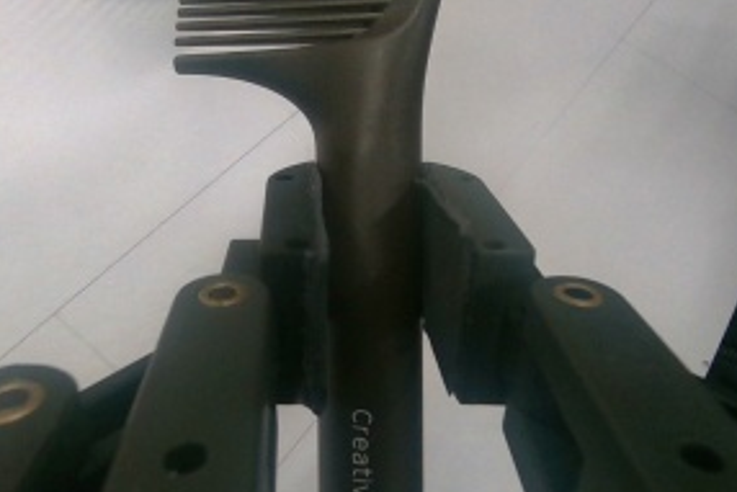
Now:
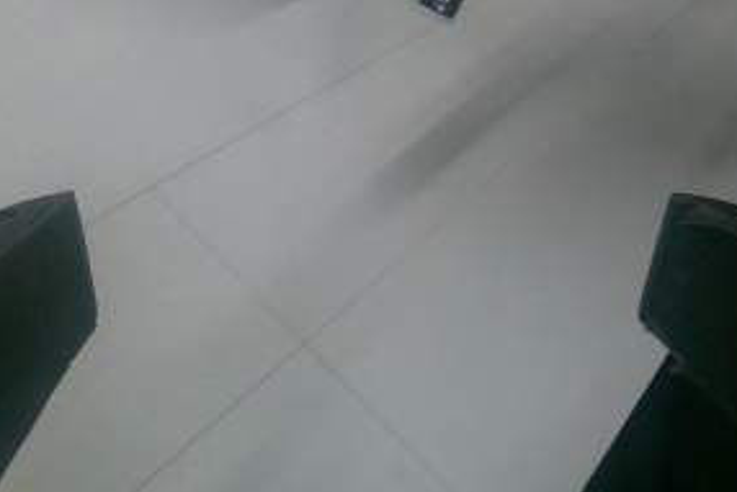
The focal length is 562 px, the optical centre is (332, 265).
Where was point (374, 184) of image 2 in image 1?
hidden
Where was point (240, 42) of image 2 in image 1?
[154, 95]
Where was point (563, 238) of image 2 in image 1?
hidden
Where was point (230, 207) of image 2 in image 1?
[154, 324]
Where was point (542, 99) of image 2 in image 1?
[517, 117]
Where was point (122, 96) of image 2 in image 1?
[14, 192]
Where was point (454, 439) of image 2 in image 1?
out of view
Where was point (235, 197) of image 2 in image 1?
[160, 308]
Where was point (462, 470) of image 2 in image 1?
out of view
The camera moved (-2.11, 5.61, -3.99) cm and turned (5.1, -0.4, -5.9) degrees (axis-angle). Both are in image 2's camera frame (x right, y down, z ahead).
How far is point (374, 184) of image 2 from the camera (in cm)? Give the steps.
In image 1: hidden, so can't triangulate
Depth ≈ 25.7 cm
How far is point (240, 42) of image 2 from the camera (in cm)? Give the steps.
In image 1: (154, 95)
Lens distortion: small
Without the rotation = (154, 95) rotated by (-5.1, 0.4, 5.9) degrees = (178, 132)
Parallax in y = 132 − 42 = 90 px
Pixels from centre = 132 − 265 = -133 px
Depth = (focal length × move down − pixels from centre × move ahead) / parallax = (562 × 5.61 − (-133) × (-3.99)) / 90 = (3152.82 − 530.67) / 90 = 2622.15 / 90 = 29.1 cm
